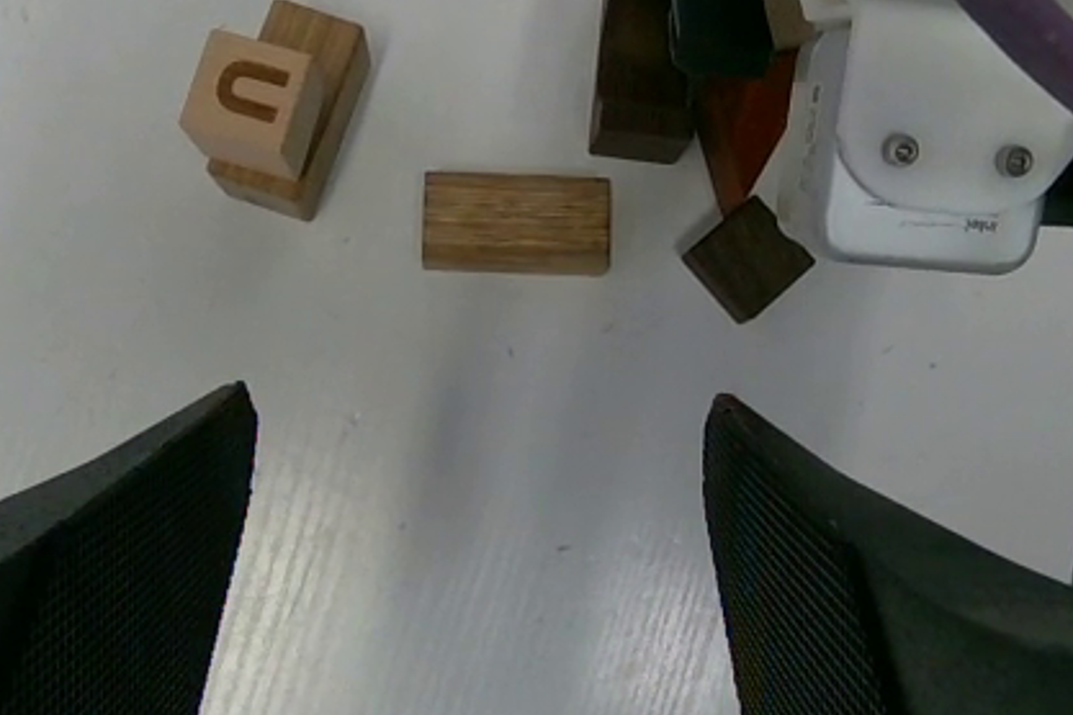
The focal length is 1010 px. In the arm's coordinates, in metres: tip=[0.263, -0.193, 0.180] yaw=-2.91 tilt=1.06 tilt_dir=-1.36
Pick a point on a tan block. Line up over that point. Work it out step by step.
Tan block: at (256, 93)
Where the gripper would land: (478, 448)
Error right in the image ≈ -0.062 m
Error up in the image ≈ 0.093 m
Image right, in the arm's axes = (cos(yaw), sin(yaw)) = (cos(-2.91), sin(-2.91)) = (-0.973, -0.230)
Image up, in the arm's axes = (-sin(yaw), cos(yaw)) = (0.230, -0.973)
Move = error right · image right + error up · image up = -0.062 · (-0.973, -0.230) + 0.093 · (0.230, -0.973) = (0.082, -0.076) m
Target = tip + move = (0.263, -0.193) + (0.082, -0.076) = (0.345, -0.269) m
Length of the move = √(0.082² + (-0.076)²) = 0.112 m
Lined up before the move (within 0.02 m)? 0.112 ≥ 0.02, so no
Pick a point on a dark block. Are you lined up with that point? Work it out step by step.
Dark block: at (742, 261)
Where the gripper would land: (478, 448)
Error right in the image ≈ 0.083 m
Error up in the image ≈ 0.061 m
Image right, in the arm's axes = (cos(yaw), sin(yaw)) = (cos(-2.91), sin(-2.91)) = (-0.973, -0.230)
Image up, in the arm's axes = (-sin(yaw), cos(yaw)) = (0.230, -0.973)
Move = error right · image right + error up · image up = 0.083 · (-0.973, -0.230) + 0.061 · (0.230, -0.973) = (-0.067, -0.078) m
Target = tip + move = (0.263, -0.193) + (-0.067, -0.078) = (0.196, -0.271) m
Length of the move = √((-0.067)² + (-0.078)²) = 0.103 m
Lined up (within 0.02 m)? 0.103 ≥ 0.02, so no
